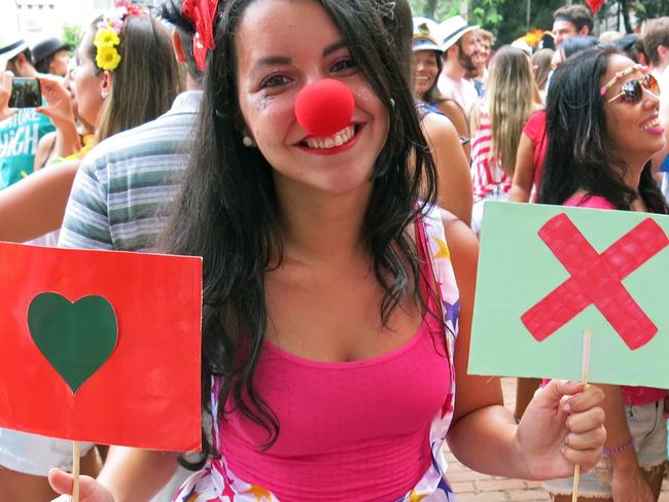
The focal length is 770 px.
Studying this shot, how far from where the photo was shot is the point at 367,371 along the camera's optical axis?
1.40m

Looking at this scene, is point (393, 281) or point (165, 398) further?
point (393, 281)

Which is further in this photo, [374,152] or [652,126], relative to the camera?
[652,126]

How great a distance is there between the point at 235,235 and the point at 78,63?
5.71 ft

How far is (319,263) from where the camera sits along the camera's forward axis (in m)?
1.54

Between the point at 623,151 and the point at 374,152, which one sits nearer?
the point at 374,152

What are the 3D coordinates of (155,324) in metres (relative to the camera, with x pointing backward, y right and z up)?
(-1.22, -0.28, -0.12)

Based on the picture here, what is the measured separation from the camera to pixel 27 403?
1.28 metres

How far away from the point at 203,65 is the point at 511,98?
3.68 meters

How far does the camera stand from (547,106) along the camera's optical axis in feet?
8.79

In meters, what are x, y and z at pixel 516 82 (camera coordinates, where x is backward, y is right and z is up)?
(-4.93, 1.16, 1.08)

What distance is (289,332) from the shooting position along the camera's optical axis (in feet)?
4.75

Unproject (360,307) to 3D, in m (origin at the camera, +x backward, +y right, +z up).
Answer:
(-1.51, 0.05, -0.11)

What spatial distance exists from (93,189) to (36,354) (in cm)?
77

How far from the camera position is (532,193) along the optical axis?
4.34 m

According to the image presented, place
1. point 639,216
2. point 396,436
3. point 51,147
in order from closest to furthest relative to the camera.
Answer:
point 639,216 < point 396,436 < point 51,147

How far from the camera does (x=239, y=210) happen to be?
152cm

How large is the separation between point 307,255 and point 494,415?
50 centimetres

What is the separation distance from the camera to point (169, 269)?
3.92 ft

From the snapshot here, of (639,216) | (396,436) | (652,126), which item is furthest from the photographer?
(652,126)

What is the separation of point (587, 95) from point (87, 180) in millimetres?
1561

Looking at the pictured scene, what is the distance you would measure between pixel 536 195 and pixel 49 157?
7.92 ft

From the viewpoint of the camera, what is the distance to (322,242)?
1.55 meters
